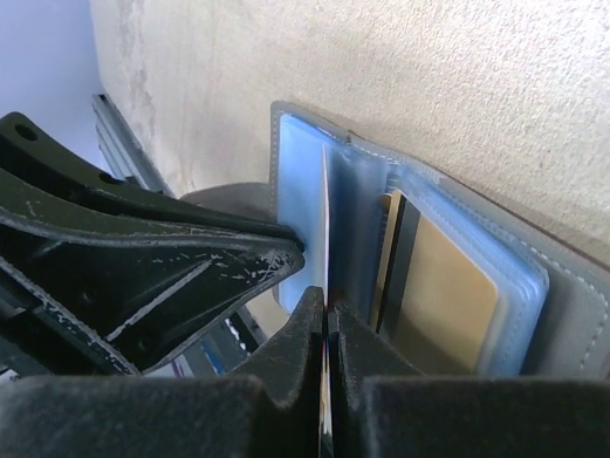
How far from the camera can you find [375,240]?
156mm

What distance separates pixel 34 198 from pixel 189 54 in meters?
0.170

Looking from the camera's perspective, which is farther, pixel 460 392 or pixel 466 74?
pixel 466 74

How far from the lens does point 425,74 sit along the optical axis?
12.7cm

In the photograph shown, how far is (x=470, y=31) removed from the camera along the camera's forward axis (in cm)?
11.2

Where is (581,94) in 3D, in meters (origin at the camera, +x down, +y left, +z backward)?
(-0.028, -0.057, -0.092)

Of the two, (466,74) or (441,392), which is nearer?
(441,392)

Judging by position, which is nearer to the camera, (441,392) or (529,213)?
(441,392)

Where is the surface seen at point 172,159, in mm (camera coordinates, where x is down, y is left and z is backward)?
(-55, 106, -376)

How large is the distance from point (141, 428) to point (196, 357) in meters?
0.403

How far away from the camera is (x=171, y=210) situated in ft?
0.605

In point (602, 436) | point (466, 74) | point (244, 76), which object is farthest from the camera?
point (244, 76)

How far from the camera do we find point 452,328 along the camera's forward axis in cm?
12.9

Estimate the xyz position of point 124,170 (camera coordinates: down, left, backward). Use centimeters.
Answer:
(-6.9, 21.2, -55.5)

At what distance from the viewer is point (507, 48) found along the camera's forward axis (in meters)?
0.104

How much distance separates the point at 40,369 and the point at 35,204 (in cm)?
5.9

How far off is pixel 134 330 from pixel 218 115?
0.138m

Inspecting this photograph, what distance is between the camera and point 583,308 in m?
0.093

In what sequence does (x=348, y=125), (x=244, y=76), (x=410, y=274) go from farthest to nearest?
(x=244, y=76), (x=348, y=125), (x=410, y=274)

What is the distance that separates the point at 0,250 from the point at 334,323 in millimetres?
112

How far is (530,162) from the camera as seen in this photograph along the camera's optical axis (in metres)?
0.104

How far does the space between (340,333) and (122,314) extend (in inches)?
4.31

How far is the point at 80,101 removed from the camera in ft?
2.036
